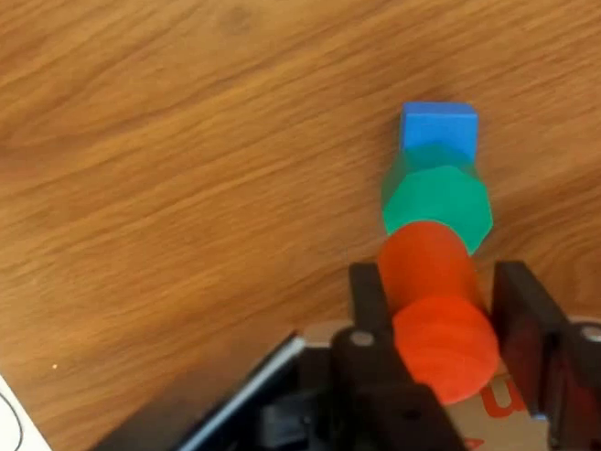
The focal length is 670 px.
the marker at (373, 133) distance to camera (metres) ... can't see any marker
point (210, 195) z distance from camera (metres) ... 0.337
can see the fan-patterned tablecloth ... no
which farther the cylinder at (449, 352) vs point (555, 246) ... point (555, 246)
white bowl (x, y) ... not found
